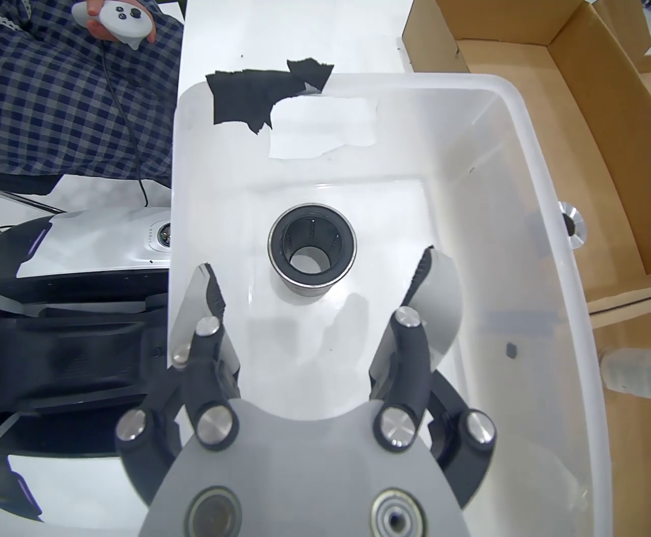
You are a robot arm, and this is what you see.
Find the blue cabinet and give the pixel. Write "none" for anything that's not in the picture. none
Give the pixel coordinates of a white label. Write "none" for anything that's not in the picture. 321,128
Which of these is closer to the viewer: the spot at 261,305 or the spot at 487,178? Answer in a sentence. Of the spot at 261,305 and the spot at 487,178, nearest the camera position is the spot at 487,178.
Could you check if the spot at 226,290 is closer to the camera than 30 centimetres? Write 1 for yes and 0 for no. 1
